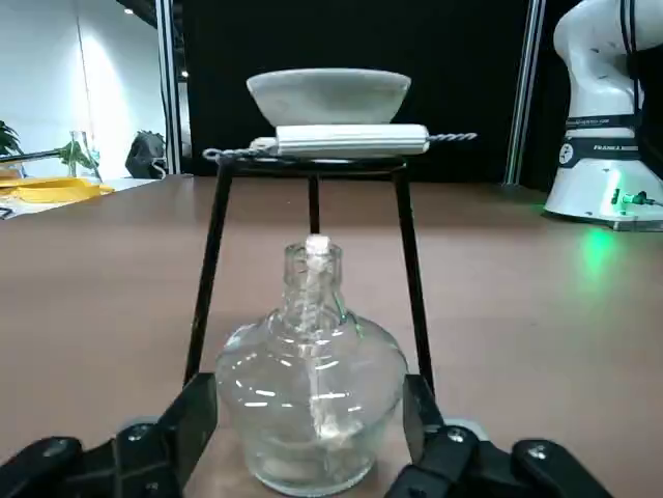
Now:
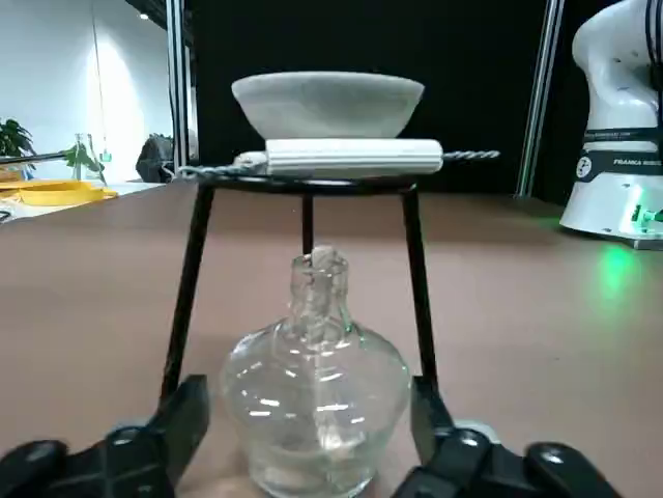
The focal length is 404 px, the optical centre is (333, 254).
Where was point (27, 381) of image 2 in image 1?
[56, 355]
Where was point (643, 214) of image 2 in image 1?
[622, 197]
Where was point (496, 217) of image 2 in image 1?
[485, 204]
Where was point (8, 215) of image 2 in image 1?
[10, 212]
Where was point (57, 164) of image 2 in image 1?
[51, 162]
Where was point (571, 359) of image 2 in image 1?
[549, 326]
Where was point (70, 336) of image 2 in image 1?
[89, 318]
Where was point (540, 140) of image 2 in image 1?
[526, 129]
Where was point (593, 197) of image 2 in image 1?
[575, 182]
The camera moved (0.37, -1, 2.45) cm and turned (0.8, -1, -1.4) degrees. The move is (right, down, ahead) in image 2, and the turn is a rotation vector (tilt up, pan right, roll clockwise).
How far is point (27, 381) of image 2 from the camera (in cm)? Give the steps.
In image 1: (56, 355)
Lens distortion: small
Without the rotation = (56, 355) rotated by (-0.8, 1, 1.4) degrees = (63, 353)
Parallax in x = 63 - 27 = 36 px
Pixels from centre = 63 - 333 = -270 px
Depth = (focal length * move right - pixels from centre * move ahead) / parallax = (404 * 0.37 - (-270) * 2.45) / 36 = (149.48 - (-661.5)) / 36 = 810.98 / 36 = 22.5 cm
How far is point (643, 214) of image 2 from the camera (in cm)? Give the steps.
In image 1: (622, 197)
Lens distortion: small
Without the rotation = (622, 197) rotated by (-0.8, 1, 1.4) degrees = (634, 209)
Parallax in x = 634 - 643 = -9 px, too small to triangulate
Estimated depth ≈ 63.7 cm
